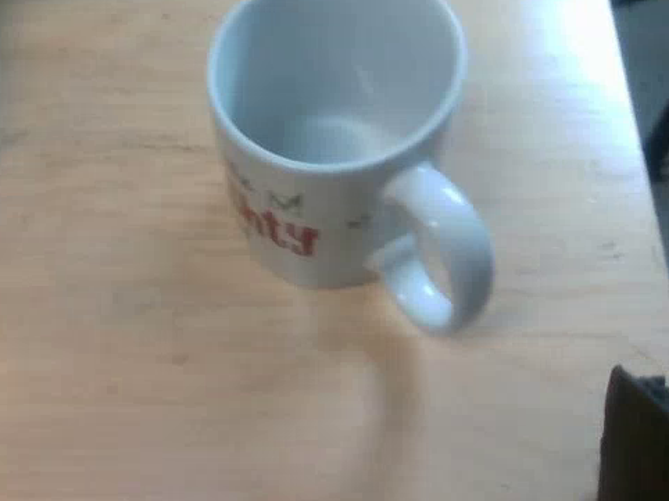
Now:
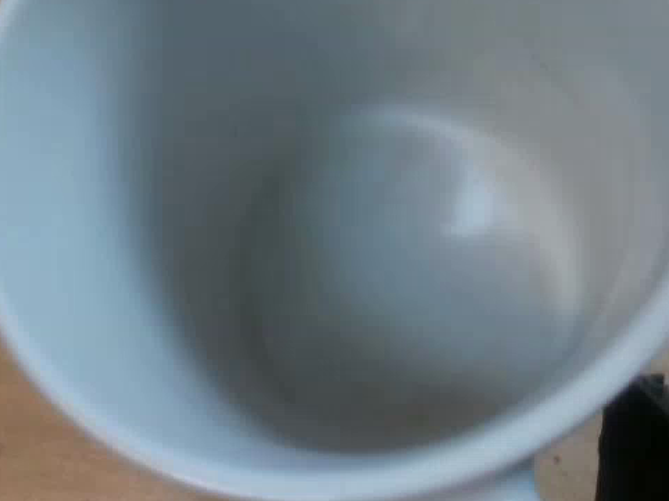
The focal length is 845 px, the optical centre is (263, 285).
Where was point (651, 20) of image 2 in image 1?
[414, 29]
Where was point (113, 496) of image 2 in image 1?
[192, 315]
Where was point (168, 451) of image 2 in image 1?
[281, 159]
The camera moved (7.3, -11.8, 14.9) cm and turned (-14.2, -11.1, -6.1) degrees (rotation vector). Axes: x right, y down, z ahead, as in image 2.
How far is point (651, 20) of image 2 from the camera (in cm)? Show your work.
Match in image 1: (414, 29)
Lens distortion: small
Without the rotation = (414, 29) rotated by (14.2, 11.1, 6.1) degrees = (666, -219)
Shift in y = -219 - 20 = -239 px
Pixels from centre = -219 - 285 = -504 px
Depth = (focal length * move down - pixels from centre * move ahead) / shift = (845 * (-11.8) - (-504) * 14.9) / (-239) = (-9971 - (-7509.6)) / (-239) = -2461.4 / (-239) = 10.3 cm
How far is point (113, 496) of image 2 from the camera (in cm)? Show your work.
Match in image 1: (192, 315)
Lens distortion: small
Without the rotation = (192, 315) rotated by (14.2, 11.1, 6.1) degrees = (366, 103)
Shift in y = 103 - 496 = -393 px
Pixels from centre = 103 - 285 = -182 px
Depth = (focal length * move down - pixels from centre * move ahead) / shift = (845 * (-11.8) - (-182) * 14.9) / (-393) = (-9971 - (-2711.8)) / (-393) = -7259.2 / (-393) = 18.5 cm
